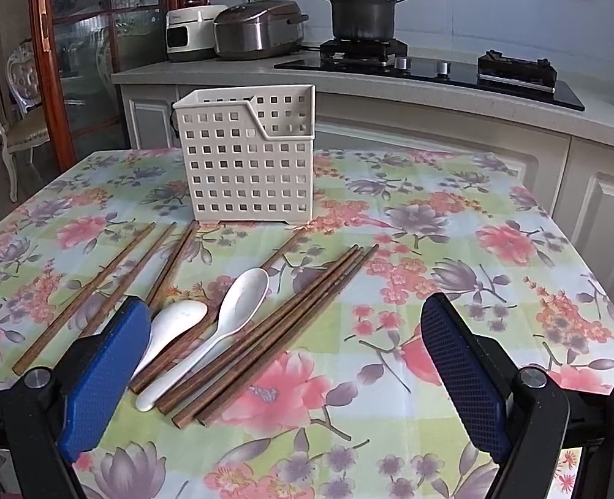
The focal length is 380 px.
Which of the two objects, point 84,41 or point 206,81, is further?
point 84,41

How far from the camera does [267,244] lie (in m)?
0.41

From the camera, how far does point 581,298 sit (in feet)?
1.02

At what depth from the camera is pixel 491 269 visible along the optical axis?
0.36 meters

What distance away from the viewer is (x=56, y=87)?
1.14 meters

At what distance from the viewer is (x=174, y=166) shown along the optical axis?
0.61 m

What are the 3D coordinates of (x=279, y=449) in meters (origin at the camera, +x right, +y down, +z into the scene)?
(-0.016, 0.130, 0.220)

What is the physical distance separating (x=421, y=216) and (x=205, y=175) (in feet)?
0.87

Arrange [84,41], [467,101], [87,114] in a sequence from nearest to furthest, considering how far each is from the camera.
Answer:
[467,101] < [84,41] < [87,114]

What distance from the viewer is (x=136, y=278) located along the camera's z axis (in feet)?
1.19

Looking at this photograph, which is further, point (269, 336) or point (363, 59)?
point (363, 59)

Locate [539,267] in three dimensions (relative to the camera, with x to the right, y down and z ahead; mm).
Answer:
(256, 27, 360)

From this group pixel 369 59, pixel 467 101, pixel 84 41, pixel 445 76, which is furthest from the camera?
pixel 84 41

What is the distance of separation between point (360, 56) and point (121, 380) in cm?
106.3

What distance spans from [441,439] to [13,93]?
12.267 feet

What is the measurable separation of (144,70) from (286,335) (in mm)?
1325

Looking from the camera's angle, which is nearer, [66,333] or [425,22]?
[66,333]

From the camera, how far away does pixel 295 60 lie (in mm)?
1028

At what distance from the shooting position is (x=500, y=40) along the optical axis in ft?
3.31

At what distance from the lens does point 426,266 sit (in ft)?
1.22

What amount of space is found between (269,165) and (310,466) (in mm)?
300

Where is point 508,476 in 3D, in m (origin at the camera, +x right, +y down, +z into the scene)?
(0.036, 0.041, 0.051)

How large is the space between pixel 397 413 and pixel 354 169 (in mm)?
418
